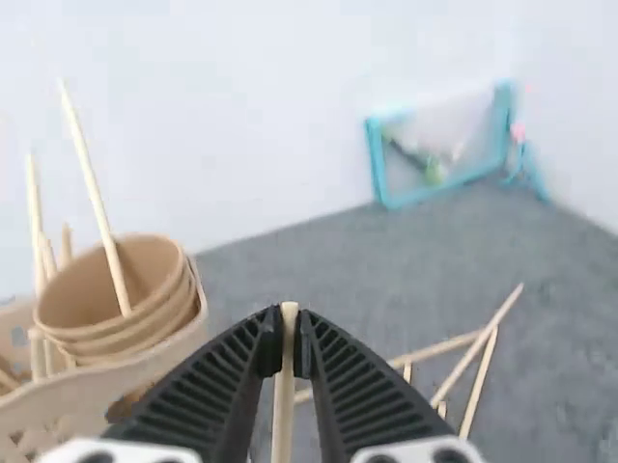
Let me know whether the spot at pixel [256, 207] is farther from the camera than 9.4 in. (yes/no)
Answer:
yes
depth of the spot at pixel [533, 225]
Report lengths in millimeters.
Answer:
507
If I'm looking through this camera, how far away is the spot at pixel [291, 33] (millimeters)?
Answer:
490
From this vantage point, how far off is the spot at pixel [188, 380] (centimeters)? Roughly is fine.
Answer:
9
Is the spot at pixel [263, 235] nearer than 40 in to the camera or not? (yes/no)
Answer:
yes
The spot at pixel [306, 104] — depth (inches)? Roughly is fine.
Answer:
21
